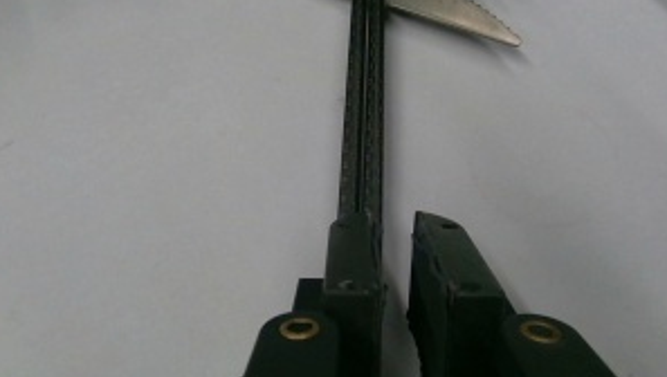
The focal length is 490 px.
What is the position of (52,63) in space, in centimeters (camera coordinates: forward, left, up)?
(17.4, 9.8, 4.3)

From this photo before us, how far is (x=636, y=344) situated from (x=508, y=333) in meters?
0.065

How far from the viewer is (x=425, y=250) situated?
3.41 inches

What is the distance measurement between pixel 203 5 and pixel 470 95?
0.327 feet

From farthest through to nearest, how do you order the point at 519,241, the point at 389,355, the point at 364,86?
the point at 364,86 > the point at 519,241 > the point at 389,355

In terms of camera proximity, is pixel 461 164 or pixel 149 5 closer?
pixel 461 164

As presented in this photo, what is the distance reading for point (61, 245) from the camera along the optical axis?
14.0 cm

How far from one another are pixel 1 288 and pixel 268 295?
77 mm

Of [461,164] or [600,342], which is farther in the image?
[461,164]

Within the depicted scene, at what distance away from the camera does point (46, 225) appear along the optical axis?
0.471 ft

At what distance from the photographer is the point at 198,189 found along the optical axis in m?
0.142

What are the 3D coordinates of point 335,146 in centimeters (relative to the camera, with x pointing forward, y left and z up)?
(14.2, -0.1, 1.2)

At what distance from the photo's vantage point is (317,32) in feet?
0.540

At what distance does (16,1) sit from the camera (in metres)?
0.192

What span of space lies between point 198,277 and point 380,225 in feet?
0.174

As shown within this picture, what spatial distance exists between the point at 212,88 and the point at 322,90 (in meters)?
0.036

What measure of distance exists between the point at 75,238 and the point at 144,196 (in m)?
0.023

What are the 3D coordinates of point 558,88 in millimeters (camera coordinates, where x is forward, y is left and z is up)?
(143, -66, 29)

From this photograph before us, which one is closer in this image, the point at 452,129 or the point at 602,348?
the point at 602,348

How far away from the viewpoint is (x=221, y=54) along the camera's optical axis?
0.166 m

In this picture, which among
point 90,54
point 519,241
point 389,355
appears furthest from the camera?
point 90,54

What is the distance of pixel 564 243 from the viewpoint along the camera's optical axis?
0.121m

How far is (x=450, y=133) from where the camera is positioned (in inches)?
5.53
